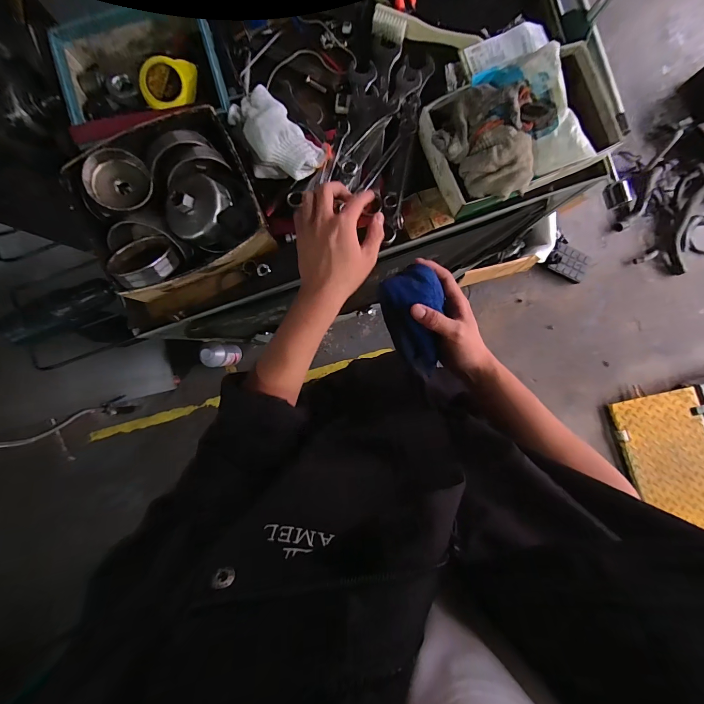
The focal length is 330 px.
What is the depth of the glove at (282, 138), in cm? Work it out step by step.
Opposite edges: (232, 104), (301, 180)
Physical size ≈ 13.3 cm
Size in the image = √((301 - 232)² + (180 - 104)²) = 103 px
Depth = focal length · physical size / size in the image = 330 · 13.3 / 103 = 42.6 cm
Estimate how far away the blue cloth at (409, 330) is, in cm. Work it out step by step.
Opposite edges: (404, 268), (431, 374)
Physical size ≈ 13.2 cm
Size in the image = √((431 - 404)² + (374 - 268)²) = 109 px
Depth = focal length · physical size / size in the image = 330 · 13.2 / 109 = 40.0 cm
